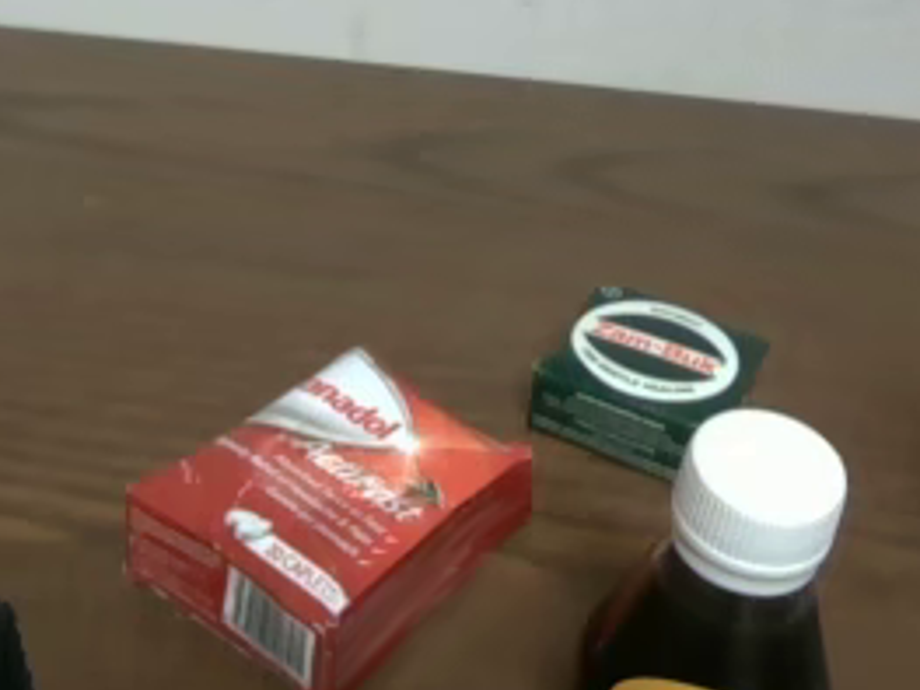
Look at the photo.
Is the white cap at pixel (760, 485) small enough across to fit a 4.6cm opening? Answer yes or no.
Yes.
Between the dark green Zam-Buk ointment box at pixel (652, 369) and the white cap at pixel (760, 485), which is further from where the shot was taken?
The dark green Zam-Buk ointment box.
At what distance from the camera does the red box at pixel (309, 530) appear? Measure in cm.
28.1cm.
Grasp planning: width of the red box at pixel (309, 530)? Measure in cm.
8.1cm.
